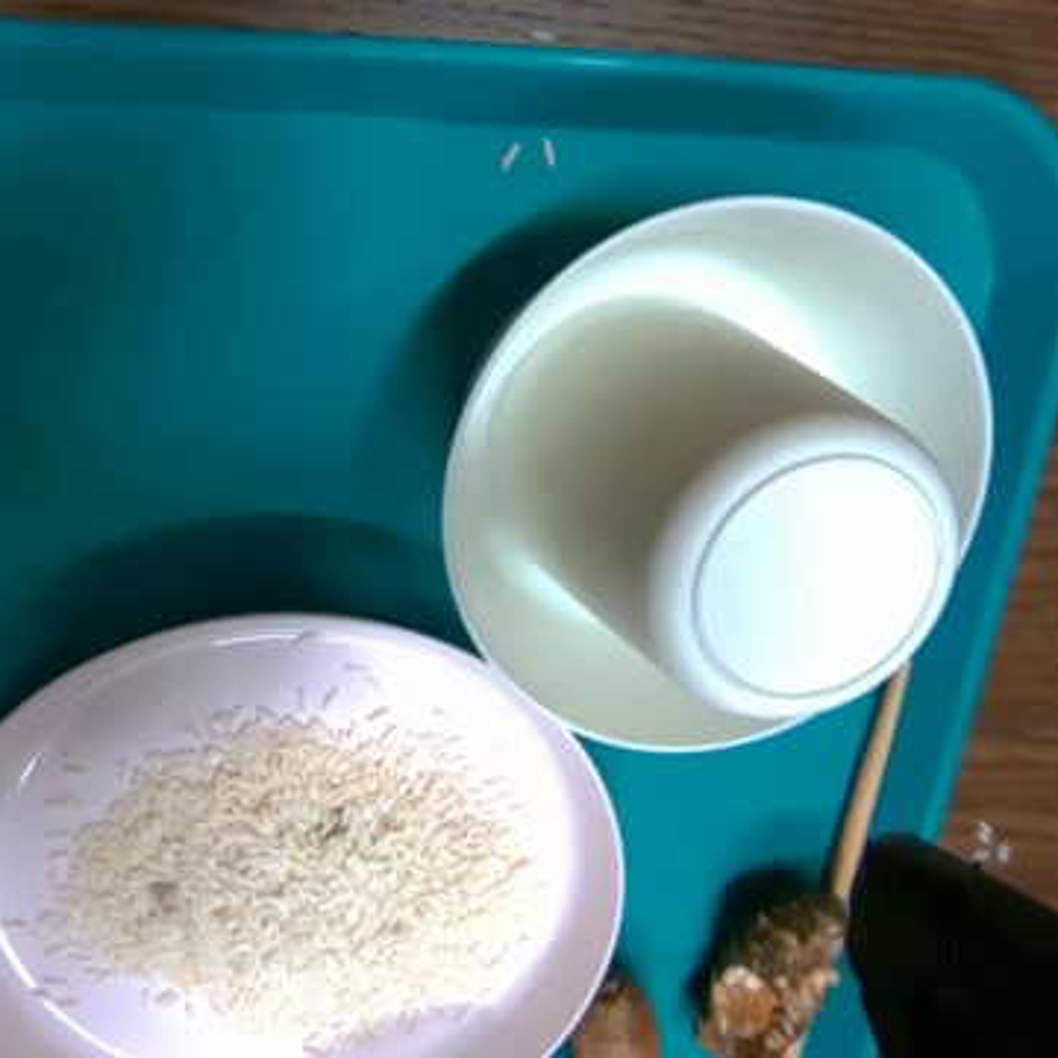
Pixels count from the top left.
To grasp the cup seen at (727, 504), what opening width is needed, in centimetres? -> 6.0
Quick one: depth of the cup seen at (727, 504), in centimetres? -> 15.3
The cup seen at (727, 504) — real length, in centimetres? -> 9.1
